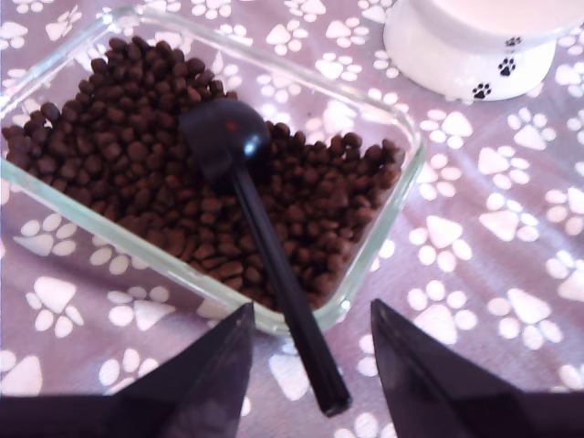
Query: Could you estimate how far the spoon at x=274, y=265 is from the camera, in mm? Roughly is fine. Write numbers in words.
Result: One hundred forty-six millimetres.
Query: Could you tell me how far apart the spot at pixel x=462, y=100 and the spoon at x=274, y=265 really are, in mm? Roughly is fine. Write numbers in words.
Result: Two hundred six millimetres.
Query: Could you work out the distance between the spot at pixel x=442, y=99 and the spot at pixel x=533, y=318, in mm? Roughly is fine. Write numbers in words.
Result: One hundred fifty-three millimetres.
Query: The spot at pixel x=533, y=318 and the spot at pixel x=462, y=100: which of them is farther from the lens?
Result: The spot at pixel x=462, y=100.
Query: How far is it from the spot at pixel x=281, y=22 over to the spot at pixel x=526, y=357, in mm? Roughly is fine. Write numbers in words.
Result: Two hundred seventy-eight millimetres.
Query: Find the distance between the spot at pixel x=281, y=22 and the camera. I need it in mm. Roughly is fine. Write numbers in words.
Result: Three hundred eighteen millimetres.
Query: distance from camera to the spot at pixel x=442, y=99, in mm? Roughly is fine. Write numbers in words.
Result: Two hundred eighty-two millimetres.
